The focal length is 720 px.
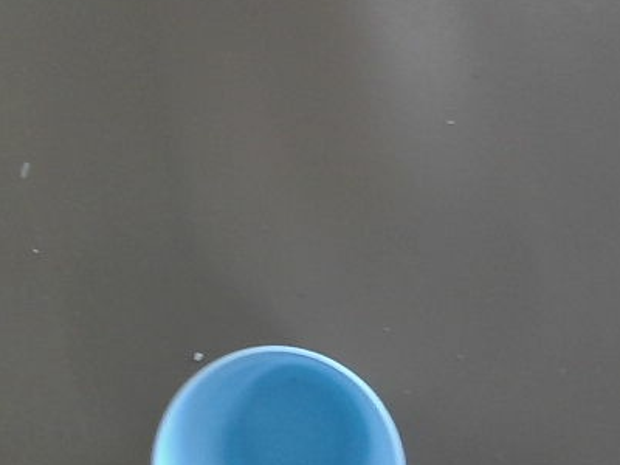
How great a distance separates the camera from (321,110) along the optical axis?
1.044 ft

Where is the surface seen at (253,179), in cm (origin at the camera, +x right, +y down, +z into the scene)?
(-2.5, -2.3, 31.5)

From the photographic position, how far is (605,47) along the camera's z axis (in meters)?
0.32

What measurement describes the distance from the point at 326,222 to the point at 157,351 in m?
0.09

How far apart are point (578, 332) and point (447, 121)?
0.10 metres

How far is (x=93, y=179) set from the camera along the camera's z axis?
31.9 cm

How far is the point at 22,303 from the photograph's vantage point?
12.27 inches

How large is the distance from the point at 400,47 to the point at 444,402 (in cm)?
15.4

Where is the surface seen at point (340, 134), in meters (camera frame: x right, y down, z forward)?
(0.013, -0.043, 0.316)

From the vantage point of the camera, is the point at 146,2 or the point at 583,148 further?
the point at 146,2

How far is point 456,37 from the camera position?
320mm

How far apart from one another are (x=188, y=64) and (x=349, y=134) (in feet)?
0.26

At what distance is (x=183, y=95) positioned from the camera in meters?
0.32

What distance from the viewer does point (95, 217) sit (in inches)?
12.43

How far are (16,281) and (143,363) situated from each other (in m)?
0.07

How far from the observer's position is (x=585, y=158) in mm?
308

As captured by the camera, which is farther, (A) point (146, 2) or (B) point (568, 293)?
(A) point (146, 2)

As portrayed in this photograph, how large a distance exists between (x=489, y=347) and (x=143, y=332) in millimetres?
146

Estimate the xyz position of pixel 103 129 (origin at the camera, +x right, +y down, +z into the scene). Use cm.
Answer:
(-9.2, -4.6, 32.2)

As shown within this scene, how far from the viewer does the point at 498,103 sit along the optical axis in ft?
1.03
